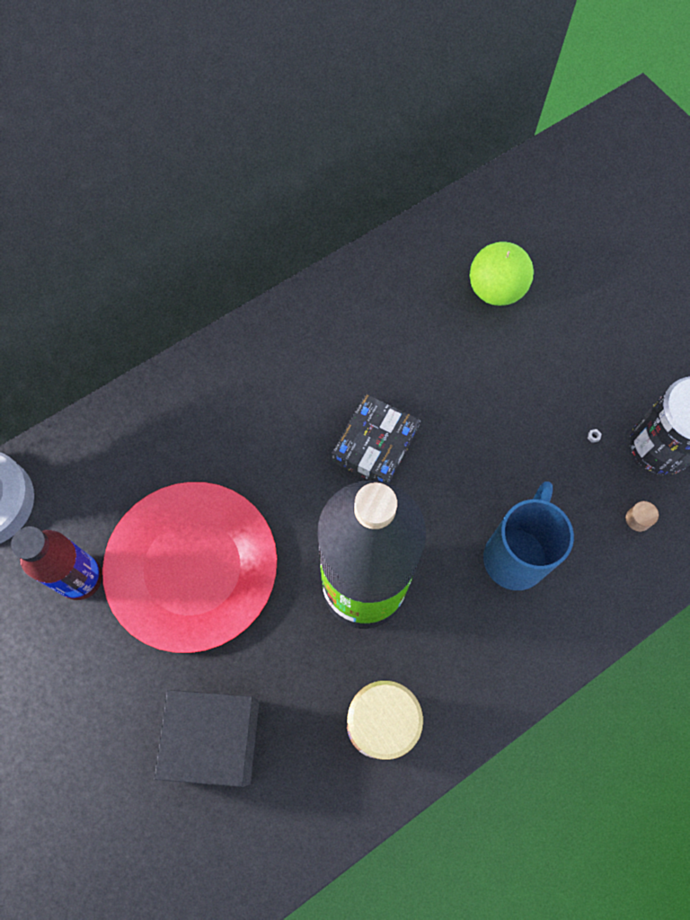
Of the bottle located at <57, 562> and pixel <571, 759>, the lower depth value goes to the bottle located at <57, 562>.
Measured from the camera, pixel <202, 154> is 96 cm away.
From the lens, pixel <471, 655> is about 84 cm away.
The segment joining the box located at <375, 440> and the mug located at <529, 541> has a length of 20 cm.
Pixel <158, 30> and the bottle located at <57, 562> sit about 53 cm from each other.
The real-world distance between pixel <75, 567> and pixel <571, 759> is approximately 102 cm.
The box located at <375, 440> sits 89 cm from the camera.
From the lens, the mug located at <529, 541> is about 87 cm away.
